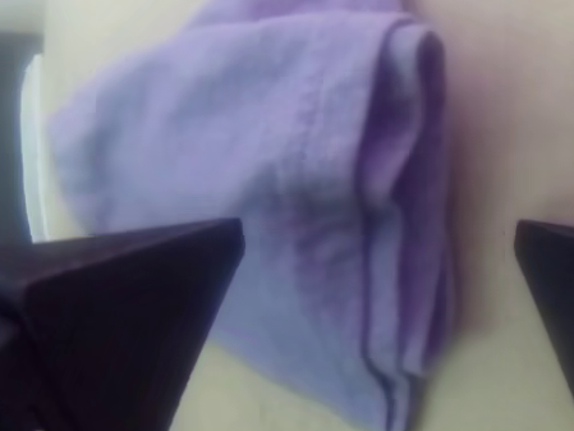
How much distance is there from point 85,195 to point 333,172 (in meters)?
0.18

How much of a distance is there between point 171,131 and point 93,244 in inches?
3.26

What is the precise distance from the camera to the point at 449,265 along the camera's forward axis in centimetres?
12.8

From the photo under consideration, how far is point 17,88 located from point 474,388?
174.2cm

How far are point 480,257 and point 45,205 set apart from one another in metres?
0.76

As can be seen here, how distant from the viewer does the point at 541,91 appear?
4.10 inches

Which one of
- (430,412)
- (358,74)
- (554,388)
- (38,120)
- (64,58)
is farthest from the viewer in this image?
(38,120)

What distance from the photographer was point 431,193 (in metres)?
0.11

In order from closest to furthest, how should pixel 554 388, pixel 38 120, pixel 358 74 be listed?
pixel 358 74, pixel 554 388, pixel 38 120

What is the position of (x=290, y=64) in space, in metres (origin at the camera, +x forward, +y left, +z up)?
(0.110, 0.000, 0.039)

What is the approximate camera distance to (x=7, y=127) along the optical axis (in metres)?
1.40

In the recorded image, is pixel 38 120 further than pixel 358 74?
Yes

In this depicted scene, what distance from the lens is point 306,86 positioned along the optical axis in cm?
10.6

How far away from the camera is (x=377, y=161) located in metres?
0.10

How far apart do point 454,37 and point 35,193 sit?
112.6 centimetres

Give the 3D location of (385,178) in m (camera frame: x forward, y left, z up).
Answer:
(0.103, -0.023, 0.009)

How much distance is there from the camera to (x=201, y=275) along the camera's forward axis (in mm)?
93

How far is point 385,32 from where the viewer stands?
0.09 m

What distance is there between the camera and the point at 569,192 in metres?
0.10

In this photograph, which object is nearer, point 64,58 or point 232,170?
point 232,170

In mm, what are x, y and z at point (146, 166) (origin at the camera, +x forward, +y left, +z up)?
(168, 56, 17)
